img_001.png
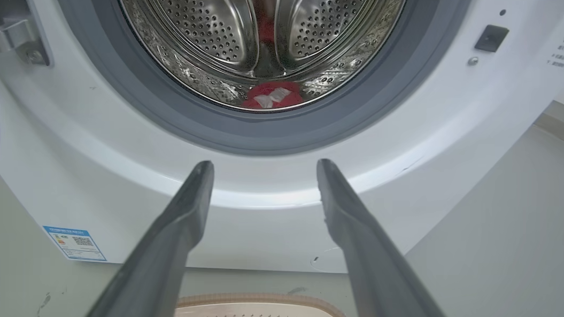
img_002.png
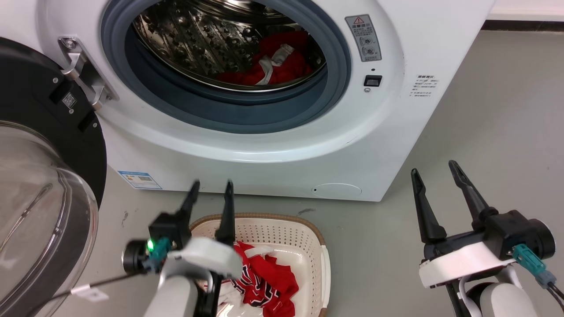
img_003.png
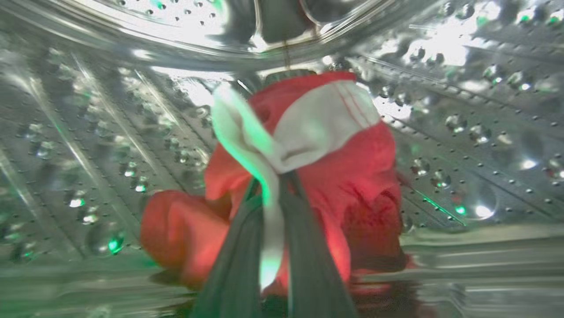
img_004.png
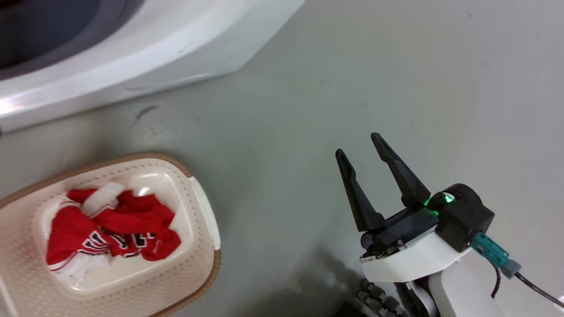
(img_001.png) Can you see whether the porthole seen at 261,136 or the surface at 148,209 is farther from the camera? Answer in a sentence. Comparing how far the porthole seen at 261,136 and the surface at 148,209 are from the camera, the farther is the surface at 148,209.
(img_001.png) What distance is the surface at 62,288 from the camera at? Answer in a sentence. Looking through the camera, the surface at 62,288 is about 17.9 inches away.
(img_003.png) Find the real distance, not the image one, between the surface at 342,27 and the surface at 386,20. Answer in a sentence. The 3D distance between the surface at 342,27 and the surface at 386,20 comes to 2.1 inches.
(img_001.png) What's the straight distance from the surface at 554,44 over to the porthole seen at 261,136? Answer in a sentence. The surface at 554,44 and the porthole seen at 261,136 are 11.4 inches apart.
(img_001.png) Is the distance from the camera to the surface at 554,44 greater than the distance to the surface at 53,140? no
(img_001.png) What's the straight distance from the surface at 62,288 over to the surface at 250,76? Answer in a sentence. Measured point to point, the surface at 62,288 and the surface at 250,76 are 23.1 inches apart.
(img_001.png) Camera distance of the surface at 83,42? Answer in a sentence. The distance between the lens and the surface at 83,42 is 8.7 inches.
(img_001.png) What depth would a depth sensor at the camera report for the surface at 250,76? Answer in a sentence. Along the camera's viewing axis, the surface at 250,76 is 26.1 inches out.
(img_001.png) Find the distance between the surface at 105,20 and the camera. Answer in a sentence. The distance between the camera and the surface at 105,20 comes out to 8.9 inches.
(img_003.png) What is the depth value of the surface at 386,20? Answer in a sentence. The estimated depth of the surface at 386,20 from the camera is 10.0 inches.
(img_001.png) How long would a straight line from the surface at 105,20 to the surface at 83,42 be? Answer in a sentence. The actual distance between the surface at 105,20 and the surface at 83,42 is close to 1.1 inches.
